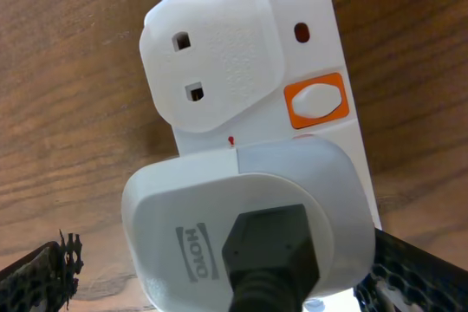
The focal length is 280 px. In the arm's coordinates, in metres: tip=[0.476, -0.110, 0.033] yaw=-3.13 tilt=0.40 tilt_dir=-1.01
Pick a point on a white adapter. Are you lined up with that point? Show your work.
White adapter: pixel (242, 226)
Spot straight below the gripper: (195, 257)
Offset right in the image ~ 0.017 m
Offset up in the image ~ 0.021 m
Image right, in the arm's axes = (cos(yaw), sin(yaw)) = (cos(-3.13), sin(-3.13)) = (-1.000, -0.012)
Image up, in the arm's axes = (-sin(yaw), cos(yaw)) = (0.012, -1.000)
Move = offset right * image right + offset up * image up = 0.017 * (-1.000, -0.012) + 0.021 * (0.012, -1.000) = (-0.017, -0.021) m
New position = tip + move = (0.476, -0.110) + (-0.017, -0.021) = (0.459, -0.131) m
Distance to move = sqrt((-0.017)**2 + (-0.021)**2) = 0.027 m
Lined up (within 0.02 m)? 0.027 >= 0.02, so no
